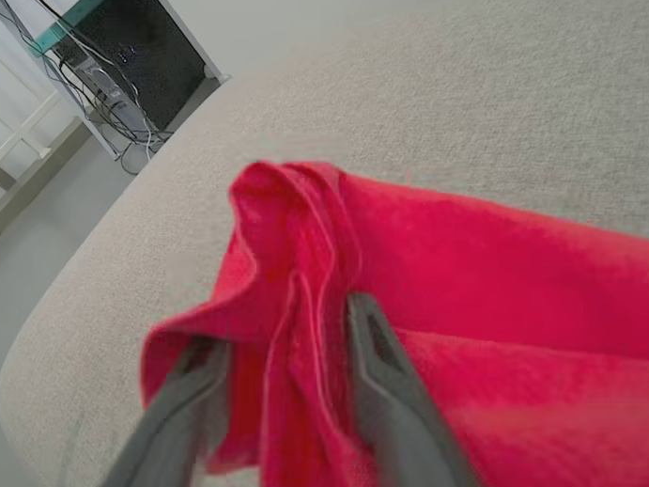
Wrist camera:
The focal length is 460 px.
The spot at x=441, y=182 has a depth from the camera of 249 millimetres.
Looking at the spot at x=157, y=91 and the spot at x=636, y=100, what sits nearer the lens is the spot at x=636, y=100.
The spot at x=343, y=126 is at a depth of 348 millimetres.
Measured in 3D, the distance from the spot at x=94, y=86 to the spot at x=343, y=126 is 1369 millimetres.
